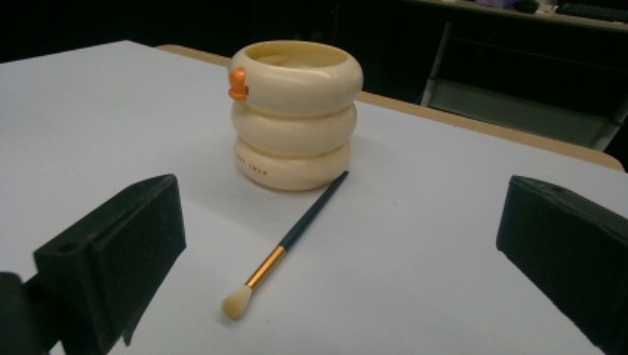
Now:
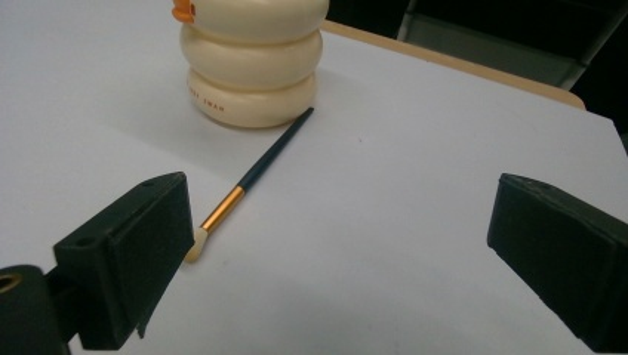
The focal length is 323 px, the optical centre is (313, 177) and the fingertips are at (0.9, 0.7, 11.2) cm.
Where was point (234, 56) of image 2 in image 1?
[279, 128]
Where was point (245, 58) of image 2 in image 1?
[288, 129]
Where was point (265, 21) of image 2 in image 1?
[308, 98]
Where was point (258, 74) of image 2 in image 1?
[300, 143]
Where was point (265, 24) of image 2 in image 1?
[308, 101]
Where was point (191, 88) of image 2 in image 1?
[238, 154]
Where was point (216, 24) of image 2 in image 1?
[265, 101]
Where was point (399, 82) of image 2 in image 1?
[428, 146]
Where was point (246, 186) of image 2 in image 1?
[287, 246]
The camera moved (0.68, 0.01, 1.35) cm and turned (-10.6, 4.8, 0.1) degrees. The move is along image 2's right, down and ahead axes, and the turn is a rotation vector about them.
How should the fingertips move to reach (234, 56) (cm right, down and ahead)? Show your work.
Same point in image 1: (279, 128)
Lens distortion: small
With the camera's turn undone = (279, 128) rotated by (10.6, -4.8, -0.1) degrees = (249, 63)
Parallax in x = 249 - 234 = 15 px
Pixels from centre = 249 - 313 = -64 px
Depth = (focal length * move right - pixels from centre * move ahead) / parallax = (323 * 0.68 - (-64) * 1.35) / 15 = (219.64 - (-86.4)) / 15 = 306.04 / 15 = 20.4 cm
Right of the camera = (x - centre x) * depth / focal length = (234 - 313) * 20.4 / 323 = -5.0 cm
Down from the camera = (y - centre y) * depth / focal length = (56 - 177) * 20.4 / 323 = -7.6 cm
Offset = (right, down, depth) - fingertips = (-5.0, -7.6, 20.4) - (0.9, 0.7, 11.2) = (-5.9, -8.3, 9.2) cm
Between the fingers? no
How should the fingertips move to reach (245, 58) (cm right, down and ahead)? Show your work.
Same point in image 1: (288, 129)
Lens distortion: small, but the shift is too small to rely on once the turn is undone
Depth by eye ≈ 19.8 cm
Right of the camera = (x - centre x) * depth / focal length = (245 - 313) * 19.8 / 323 = -4.2 cm
Down from the camera = (y - centre y) * depth / focal length = (58 - 177) * 19.8 / 323 = -7.3 cm
Offset = (right, down, depth) - fingertips = (-4.2, -7.3, 19.8) - (0.9, 0.7, 11.2) = (-5.1, -8.0, 8.6) cm
Between the fingers? no
